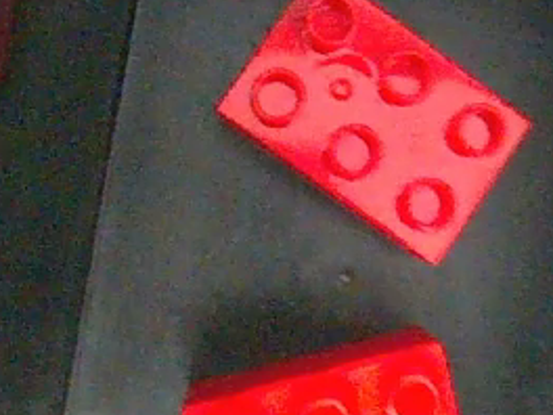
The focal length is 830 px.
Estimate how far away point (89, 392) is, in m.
0.160
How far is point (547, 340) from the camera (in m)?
0.172
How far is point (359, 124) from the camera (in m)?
0.143
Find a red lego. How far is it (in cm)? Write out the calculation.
Pixel: (375, 116)
Edge pixels: (266, 36), (485, 194)
Size in pixels = √((485 − 266)² + (194 − 36)²) = 270 px
Physical size ≈ 4.8 cm
Distance from the camera = focal length × physical size ÷ size in pixels = 830 × 4.8 ÷ 270 = 14.8 cm
